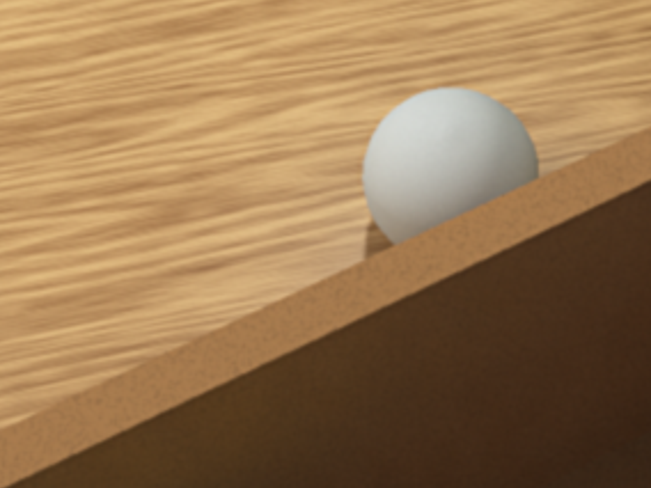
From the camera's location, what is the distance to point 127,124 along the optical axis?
2.316ft

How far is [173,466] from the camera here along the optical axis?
49.4 centimetres

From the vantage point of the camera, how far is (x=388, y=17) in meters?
0.718

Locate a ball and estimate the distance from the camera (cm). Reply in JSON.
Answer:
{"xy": [443, 159], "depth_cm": 62.5}

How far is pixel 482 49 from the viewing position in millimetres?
709
